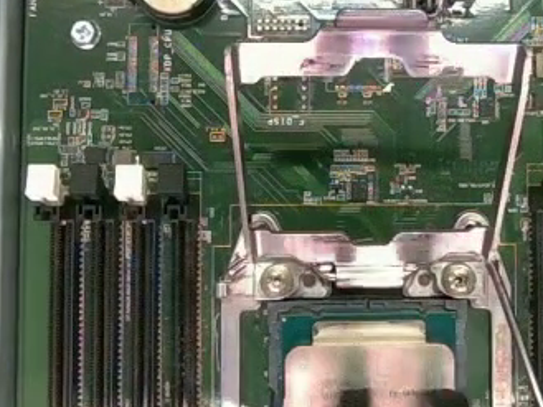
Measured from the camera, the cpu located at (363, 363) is 16.4 centimetres away.
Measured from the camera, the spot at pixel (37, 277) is 17.8 centimetres away.
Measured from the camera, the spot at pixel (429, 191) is 17.1 centimetres away.
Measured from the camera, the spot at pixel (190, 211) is 17.5 centimetres away.
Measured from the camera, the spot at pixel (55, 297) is 17.7 centimetres away.
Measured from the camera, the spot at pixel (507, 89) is 16.4 centimetres away.
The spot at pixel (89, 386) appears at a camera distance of 17.7 centimetres.
